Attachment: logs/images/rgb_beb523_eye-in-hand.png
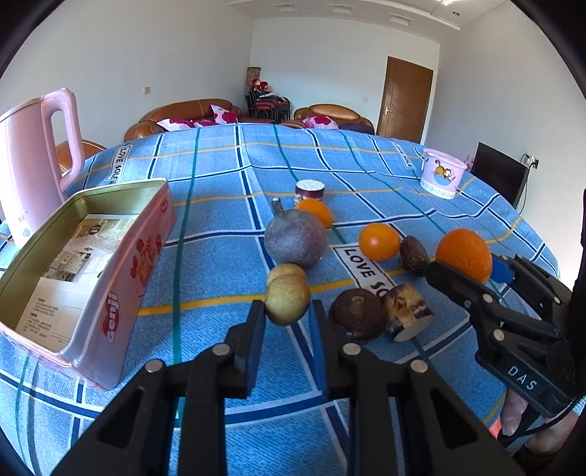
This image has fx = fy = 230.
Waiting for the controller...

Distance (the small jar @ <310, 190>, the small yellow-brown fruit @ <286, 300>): 15.8 cm
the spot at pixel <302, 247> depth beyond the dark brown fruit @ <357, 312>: 3.5 cm
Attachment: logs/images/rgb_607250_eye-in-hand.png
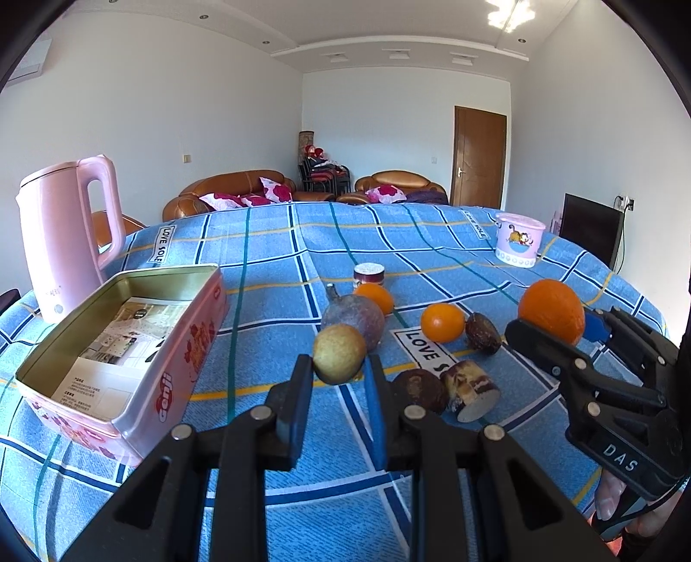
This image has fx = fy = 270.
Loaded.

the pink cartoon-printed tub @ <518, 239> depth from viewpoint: 37.7 cm
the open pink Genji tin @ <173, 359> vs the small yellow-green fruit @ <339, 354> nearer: the small yellow-green fruit
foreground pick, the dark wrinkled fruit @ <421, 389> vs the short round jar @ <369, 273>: the dark wrinkled fruit
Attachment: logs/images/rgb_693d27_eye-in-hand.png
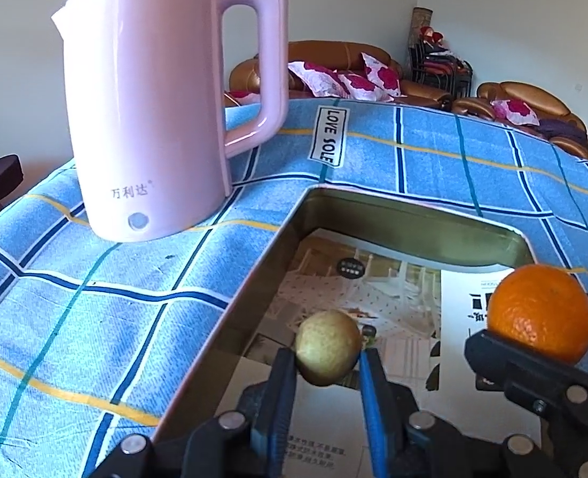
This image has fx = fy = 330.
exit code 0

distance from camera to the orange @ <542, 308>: 8.5 cm
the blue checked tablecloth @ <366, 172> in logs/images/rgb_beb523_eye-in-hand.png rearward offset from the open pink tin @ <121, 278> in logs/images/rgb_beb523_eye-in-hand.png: 27.6 cm
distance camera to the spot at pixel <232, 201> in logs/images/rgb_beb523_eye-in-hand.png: 25.9 cm
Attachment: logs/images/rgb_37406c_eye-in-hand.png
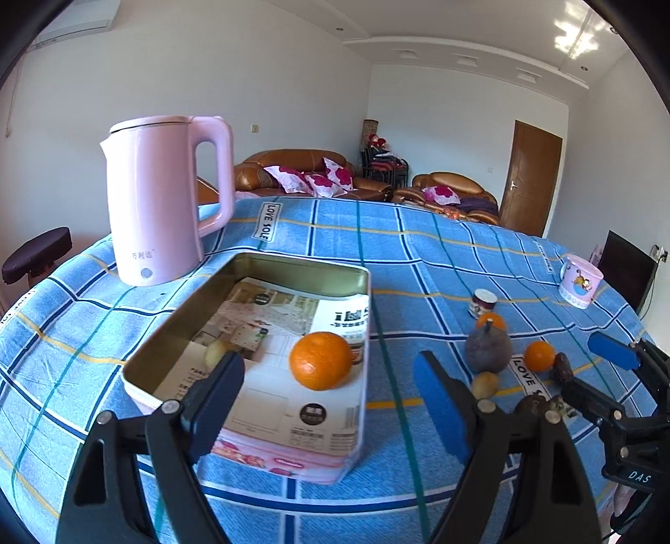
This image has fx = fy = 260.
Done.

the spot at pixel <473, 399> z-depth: 7.1 cm
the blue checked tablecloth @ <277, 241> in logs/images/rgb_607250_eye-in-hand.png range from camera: 40.7 cm
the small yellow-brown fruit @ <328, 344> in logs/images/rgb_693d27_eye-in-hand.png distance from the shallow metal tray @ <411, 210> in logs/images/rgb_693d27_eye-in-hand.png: 12.4 cm
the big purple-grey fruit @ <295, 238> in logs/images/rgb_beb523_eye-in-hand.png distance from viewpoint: 15.9 cm
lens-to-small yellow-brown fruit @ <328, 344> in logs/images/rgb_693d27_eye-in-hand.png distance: 10.9 cm
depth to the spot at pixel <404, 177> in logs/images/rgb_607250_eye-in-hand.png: 356.7 cm
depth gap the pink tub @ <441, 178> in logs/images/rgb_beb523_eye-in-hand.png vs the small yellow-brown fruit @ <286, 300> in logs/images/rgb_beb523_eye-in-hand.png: 23.8 cm
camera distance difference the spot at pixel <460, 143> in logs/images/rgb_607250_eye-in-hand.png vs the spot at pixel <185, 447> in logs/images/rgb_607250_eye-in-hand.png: 333.7 cm
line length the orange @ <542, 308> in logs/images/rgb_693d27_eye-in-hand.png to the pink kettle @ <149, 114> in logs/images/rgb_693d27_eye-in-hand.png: 24.6 cm
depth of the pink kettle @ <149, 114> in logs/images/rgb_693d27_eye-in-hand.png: 20.3 cm
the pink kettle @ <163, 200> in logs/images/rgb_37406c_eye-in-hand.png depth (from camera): 25.4 cm
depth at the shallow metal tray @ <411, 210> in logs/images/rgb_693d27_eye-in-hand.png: 20.0 cm
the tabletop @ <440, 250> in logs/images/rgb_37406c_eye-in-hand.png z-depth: 40.4 cm
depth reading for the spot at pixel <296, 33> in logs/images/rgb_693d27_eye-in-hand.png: 247.7 cm
